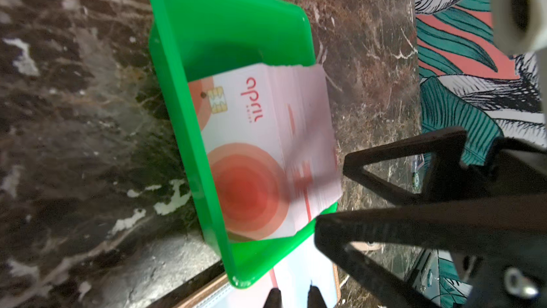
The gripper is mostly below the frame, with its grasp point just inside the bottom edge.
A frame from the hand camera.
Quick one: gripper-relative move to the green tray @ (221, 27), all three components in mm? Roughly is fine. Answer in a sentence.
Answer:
From the current fingertip position, the green tray is reached by moving 40 millimeters left, 100 millimeters up and 82 millimeters forward.
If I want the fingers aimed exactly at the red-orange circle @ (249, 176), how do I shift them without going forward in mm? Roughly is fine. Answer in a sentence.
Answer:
Along its own axes, the gripper should go toward the red-orange circle @ (249, 176) by 22 millimeters left and 35 millimeters up.
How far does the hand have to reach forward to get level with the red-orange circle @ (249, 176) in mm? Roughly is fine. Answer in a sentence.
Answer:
Counting only the direction the gripper points, the red-orange circle @ (249, 176) is ahead of the jaw tips by 40 millimeters.
